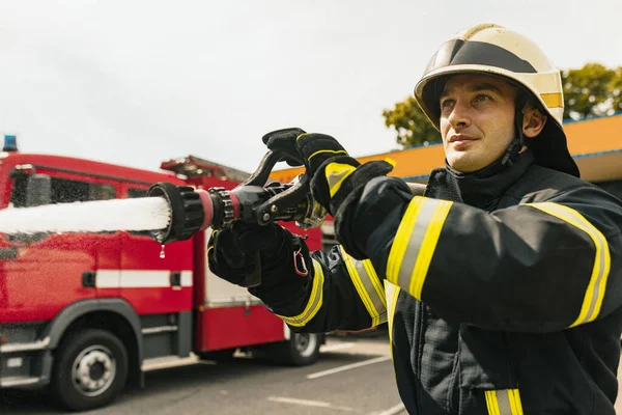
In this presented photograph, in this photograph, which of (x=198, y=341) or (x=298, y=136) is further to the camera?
(x=198, y=341)

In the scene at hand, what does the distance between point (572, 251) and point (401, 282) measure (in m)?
0.38

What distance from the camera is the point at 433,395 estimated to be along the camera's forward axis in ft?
4.87

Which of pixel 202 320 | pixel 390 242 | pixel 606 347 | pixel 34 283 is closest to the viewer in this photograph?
pixel 390 242

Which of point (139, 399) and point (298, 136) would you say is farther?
point (139, 399)

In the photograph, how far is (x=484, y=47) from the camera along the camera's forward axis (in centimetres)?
163

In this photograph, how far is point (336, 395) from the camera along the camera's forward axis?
21.0 feet

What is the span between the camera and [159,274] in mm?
6480

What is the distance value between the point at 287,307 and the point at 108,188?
15.4 feet

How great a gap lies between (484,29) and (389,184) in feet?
2.67

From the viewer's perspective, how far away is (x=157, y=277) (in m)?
6.45

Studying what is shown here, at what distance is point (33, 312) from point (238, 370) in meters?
3.90

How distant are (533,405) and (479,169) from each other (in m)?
0.70

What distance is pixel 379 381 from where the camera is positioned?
7336 mm

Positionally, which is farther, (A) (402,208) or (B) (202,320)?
(B) (202,320)

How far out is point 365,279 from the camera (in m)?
1.97

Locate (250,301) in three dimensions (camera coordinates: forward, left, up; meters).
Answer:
(7.80, 0.91, -1.40)

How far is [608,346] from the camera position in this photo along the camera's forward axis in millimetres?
1408

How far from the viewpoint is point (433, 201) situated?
47.6 inches

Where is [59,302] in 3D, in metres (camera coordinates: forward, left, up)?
(5.40, 2.60, -0.98)

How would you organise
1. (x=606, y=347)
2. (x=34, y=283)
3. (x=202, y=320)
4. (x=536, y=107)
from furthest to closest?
(x=202, y=320)
(x=34, y=283)
(x=536, y=107)
(x=606, y=347)

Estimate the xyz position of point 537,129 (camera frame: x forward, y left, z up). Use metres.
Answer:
(1.71, -0.74, 0.26)

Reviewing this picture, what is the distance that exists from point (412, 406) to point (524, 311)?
601 mm
